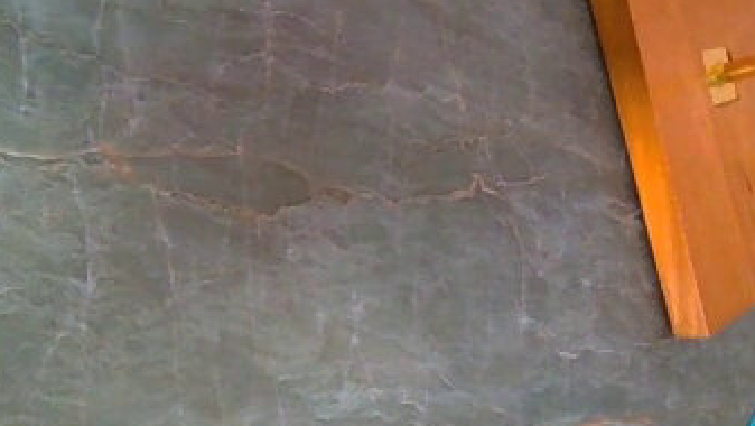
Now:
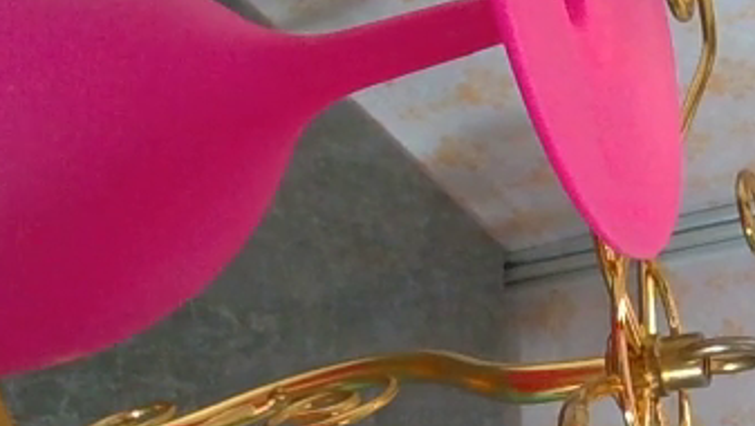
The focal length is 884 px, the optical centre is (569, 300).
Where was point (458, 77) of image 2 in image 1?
out of view
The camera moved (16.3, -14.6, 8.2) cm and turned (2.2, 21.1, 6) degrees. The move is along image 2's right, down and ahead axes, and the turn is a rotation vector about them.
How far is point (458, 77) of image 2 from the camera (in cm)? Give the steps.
In image 1: out of view, so can't triangulate
Depth by eye ≈ 70.1 cm
